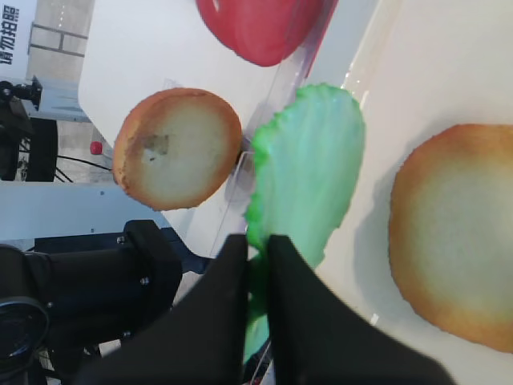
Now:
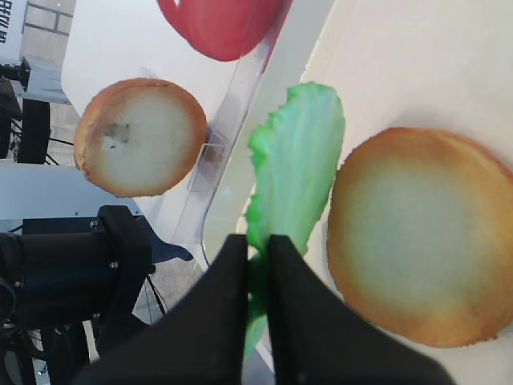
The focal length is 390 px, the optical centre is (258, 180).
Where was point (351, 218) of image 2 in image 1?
[415, 222]
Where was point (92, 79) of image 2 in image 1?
[112, 94]
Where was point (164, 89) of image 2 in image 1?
[202, 98]
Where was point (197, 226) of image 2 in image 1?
hidden
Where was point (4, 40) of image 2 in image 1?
[10, 61]
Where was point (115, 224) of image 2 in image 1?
[143, 239]
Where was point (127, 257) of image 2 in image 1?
[157, 272]
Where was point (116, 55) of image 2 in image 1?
[137, 69]
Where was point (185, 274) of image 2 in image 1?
hidden
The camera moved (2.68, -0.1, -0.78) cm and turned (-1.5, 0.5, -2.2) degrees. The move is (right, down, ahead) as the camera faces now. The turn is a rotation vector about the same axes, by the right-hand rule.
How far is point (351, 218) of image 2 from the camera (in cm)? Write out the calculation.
Same point in image 1: (415, 222)
Lens distortion: small
Corrected for the turn = (415, 222) rotated by (1.5, -0.5, 2.2) degrees = (409, 217)
Disparity in x = 409 - 351 = 58 px
Pixels from centre = 409 - 258 = 151 px
Depth = (focal length * move right - pixels from centre * move ahead) / disparity = (390 * 2.68 - 151 * (-0.78)) / 58 = (1045.2 - (-117.78)) / 58 = 1162.98 / 58 = 20.1 cm
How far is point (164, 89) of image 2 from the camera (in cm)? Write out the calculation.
Same point in image 1: (202, 98)
Lens distortion: small
Corrected for the turn = (202, 98) rotated by (1.5, -0.5, 2.2) degrees = (202, 85)
Disparity in x = 202 - 164 = 38 px
Pixels from centre = 202 - 258 = -56 px
Depth = (focal length * move right - pixels from centre * move ahead) / disparity = (390 * 2.68 - (-56) * (-0.78)) / 38 = (1045.2 - 43.68) / 38 = 1001.52 / 38 = 26.4 cm
